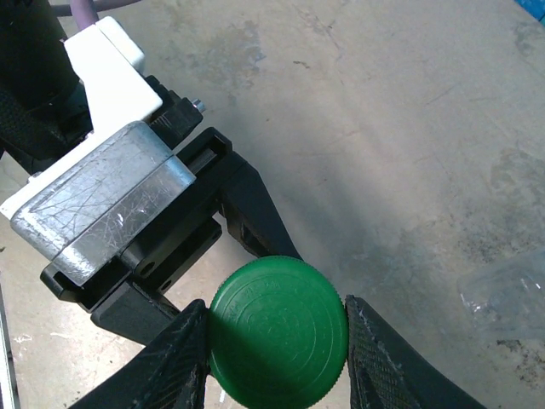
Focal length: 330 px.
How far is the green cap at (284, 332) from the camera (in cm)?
8.8
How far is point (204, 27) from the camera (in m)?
0.432
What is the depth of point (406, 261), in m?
0.310
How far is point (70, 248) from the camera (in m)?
0.081
